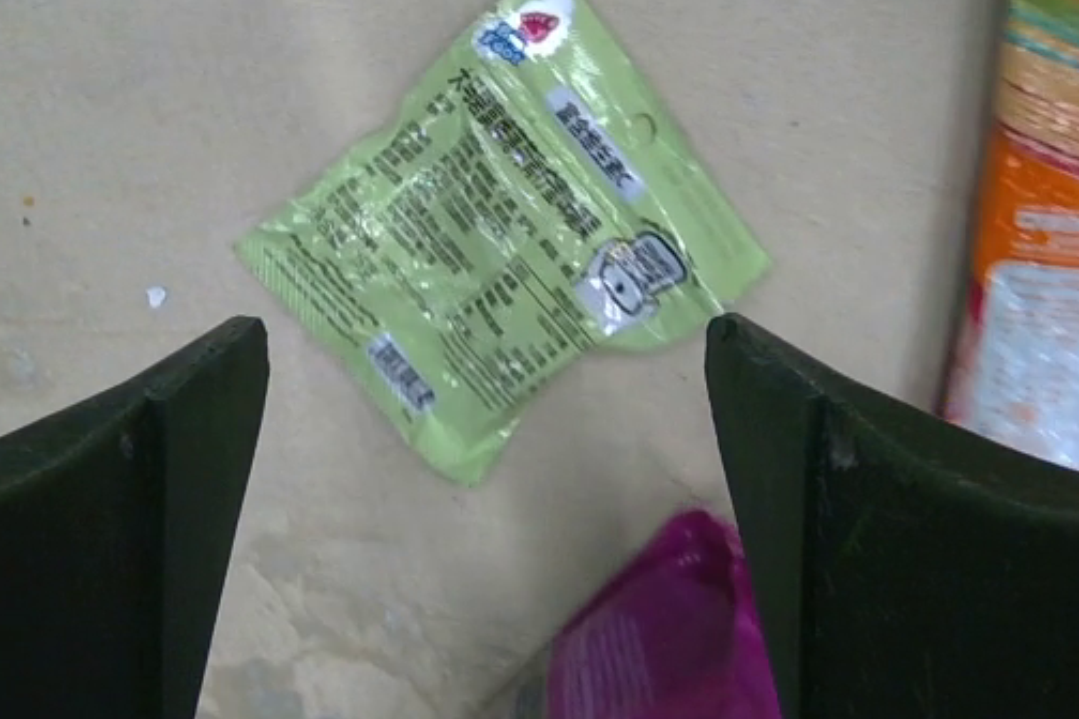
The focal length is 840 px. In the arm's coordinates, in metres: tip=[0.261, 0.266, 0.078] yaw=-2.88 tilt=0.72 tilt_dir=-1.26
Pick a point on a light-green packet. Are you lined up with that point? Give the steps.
Light-green packet: at (510, 221)
Where the gripper would land if lowered vertically: (497, 269)
Offset right in the image ≈ 0.003 m
Offset up in the image ≈ 0.012 m
Image right, in the arm's axes = (cos(yaw), sin(yaw)) = (cos(-2.88), sin(-2.88)) = (-0.966, -0.259)
Image up, in the arm's axes = (-sin(yaw), cos(yaw)) = (0.259, -0.966)
Move = offset right × image right + offset up × image up = 0.003 × (-0.966, -0.259) + 0.012 × (0.259, -0.966) = (0.000, -0.012) m
Target = tip + move = (0.261, 0.266) + (0.000, -0.012) = (0.261, 0.254) m
Distance to move = √(0.000² + (-0.012)²) = 0.012 m
Lined up (within 0.02 m)? 0.012 < 0.02, so yes
